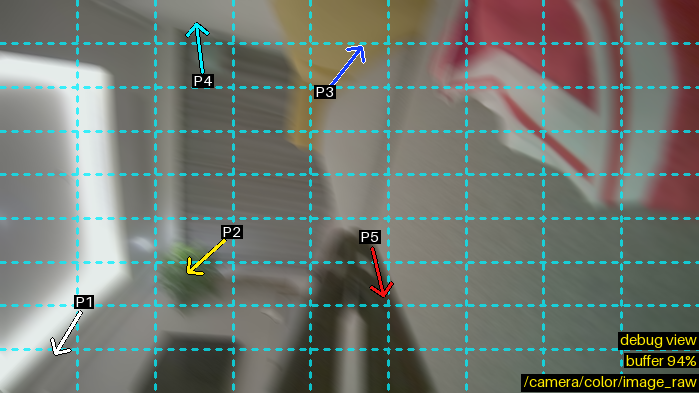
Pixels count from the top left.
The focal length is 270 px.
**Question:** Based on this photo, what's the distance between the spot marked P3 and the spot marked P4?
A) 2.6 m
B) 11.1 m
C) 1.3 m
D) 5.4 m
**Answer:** A

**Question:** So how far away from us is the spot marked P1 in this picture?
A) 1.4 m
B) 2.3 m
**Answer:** B

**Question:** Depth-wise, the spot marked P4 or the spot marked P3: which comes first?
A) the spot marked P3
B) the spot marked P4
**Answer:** A

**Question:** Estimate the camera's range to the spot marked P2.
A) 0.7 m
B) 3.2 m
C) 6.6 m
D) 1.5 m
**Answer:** B

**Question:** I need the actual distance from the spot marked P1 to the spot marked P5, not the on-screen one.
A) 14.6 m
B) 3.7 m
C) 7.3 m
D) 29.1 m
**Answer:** B

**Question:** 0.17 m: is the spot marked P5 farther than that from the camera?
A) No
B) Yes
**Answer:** A

